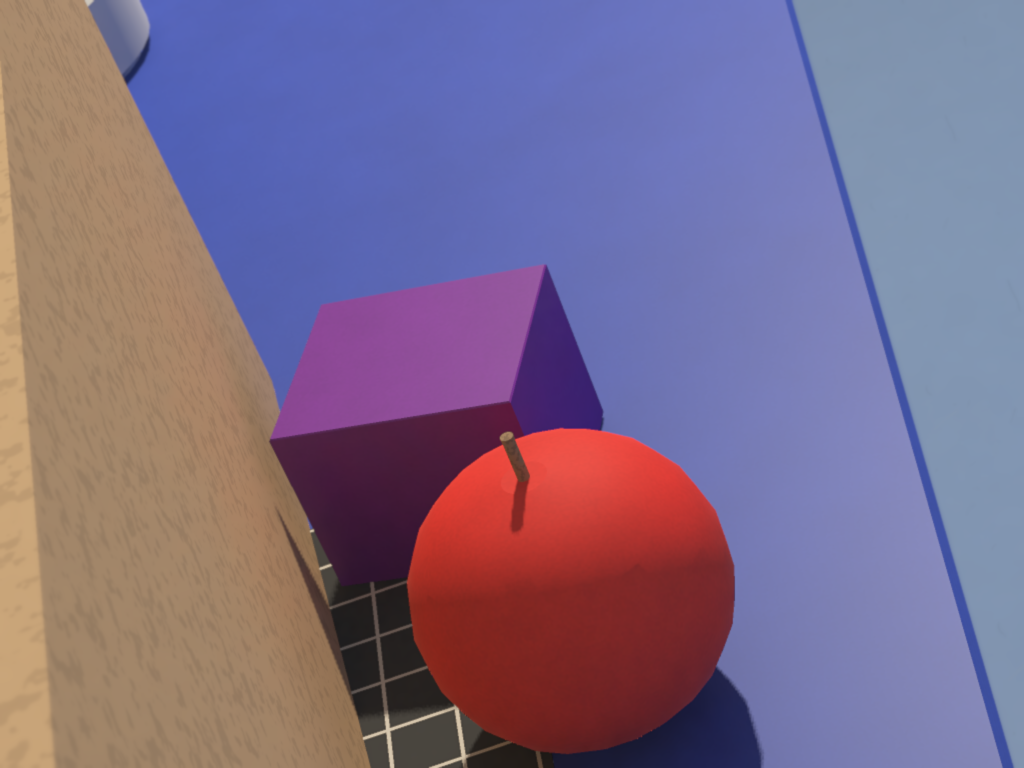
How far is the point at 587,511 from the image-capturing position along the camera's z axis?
0.41 metres

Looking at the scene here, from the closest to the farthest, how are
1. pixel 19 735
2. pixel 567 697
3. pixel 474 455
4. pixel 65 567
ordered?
pixel 19 735
pixel 65 567
pixel 567 697
pixel 474 455

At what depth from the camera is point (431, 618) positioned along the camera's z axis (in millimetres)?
417

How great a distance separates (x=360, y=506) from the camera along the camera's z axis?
489mm

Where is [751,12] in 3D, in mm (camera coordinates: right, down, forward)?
(71, -109, 659)

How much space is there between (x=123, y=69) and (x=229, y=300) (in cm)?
22.6

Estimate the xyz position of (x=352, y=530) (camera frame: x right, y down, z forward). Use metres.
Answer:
(-0.035, 0.032, 0.494)

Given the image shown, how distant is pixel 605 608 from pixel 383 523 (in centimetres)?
10.0

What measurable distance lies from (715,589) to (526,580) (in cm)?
3.8

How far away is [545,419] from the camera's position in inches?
19.03

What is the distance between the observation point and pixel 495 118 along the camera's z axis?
2.161 feet

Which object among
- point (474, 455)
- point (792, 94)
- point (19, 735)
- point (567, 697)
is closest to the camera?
point (19, 735)

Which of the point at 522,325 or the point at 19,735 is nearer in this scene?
the point at 19,735

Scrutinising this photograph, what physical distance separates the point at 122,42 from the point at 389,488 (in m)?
0.33

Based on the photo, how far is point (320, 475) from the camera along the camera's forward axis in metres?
0.48

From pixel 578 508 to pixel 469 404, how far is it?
0.214 feet

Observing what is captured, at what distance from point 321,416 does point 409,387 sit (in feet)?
0.07

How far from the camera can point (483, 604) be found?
1.335 feet

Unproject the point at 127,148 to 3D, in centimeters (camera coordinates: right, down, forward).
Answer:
(-8.3, -5.1, 48.4)

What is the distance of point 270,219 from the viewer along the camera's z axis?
65.5cm

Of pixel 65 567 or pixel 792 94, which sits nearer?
pixel 65 567

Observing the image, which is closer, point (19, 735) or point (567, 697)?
point (19, 735)

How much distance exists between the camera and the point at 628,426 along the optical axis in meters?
0.52
